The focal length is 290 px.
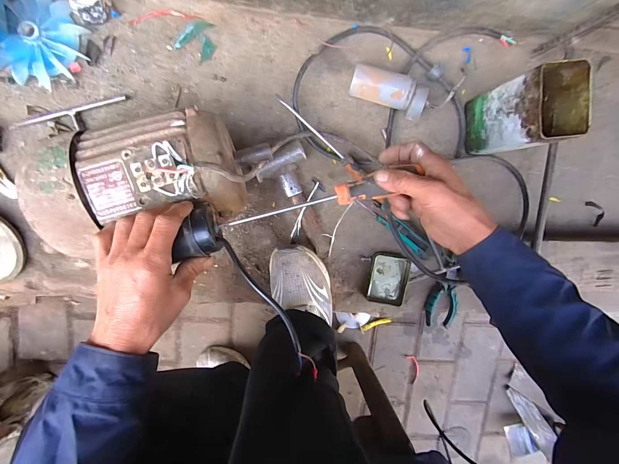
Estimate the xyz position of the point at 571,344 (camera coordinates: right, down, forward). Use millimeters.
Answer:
(243, 105, 268)

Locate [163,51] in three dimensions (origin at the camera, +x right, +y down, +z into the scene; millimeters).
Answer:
(-237, -294, 471)

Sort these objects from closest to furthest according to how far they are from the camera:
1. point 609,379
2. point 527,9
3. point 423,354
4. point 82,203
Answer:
point 609,379, point 82,203, point 527,9, point 423,354

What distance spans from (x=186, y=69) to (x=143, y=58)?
0.222ft

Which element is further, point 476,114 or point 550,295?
point 476,114

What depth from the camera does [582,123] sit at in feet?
1.302

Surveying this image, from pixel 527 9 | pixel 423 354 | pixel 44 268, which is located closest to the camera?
pixel 527 9

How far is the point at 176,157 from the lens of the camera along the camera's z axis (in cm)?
33.5

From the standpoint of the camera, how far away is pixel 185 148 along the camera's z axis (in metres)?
0.338

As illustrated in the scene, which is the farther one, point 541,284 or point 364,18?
point 364,18

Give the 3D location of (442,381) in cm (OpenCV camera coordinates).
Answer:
(38.2, 42.8, 83.0)

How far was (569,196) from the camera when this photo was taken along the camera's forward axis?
0.584 meters

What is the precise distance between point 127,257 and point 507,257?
371 mm

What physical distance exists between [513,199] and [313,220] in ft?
1.284

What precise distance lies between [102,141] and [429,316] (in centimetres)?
59.9

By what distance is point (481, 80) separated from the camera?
1.763 feet

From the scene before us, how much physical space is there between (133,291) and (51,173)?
0.186m

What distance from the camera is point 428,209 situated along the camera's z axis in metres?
0.306

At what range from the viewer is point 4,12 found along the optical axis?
41.8 cm

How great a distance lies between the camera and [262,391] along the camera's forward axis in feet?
0.919

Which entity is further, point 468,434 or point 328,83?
point 468,434

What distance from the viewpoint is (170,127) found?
347mm

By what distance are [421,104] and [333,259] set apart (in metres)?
0.304
